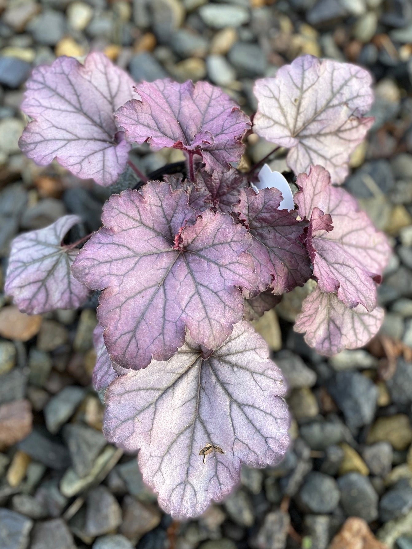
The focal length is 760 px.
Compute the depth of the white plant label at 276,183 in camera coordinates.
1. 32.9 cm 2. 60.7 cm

1

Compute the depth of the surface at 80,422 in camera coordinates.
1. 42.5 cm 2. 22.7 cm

1

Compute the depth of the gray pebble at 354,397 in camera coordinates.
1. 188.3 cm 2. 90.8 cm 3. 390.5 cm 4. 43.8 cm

4

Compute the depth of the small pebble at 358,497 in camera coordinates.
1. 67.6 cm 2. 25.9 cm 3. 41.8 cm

3

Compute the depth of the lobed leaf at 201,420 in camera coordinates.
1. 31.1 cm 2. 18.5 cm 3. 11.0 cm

1

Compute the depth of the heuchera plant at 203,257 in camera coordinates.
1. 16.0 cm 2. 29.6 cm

2

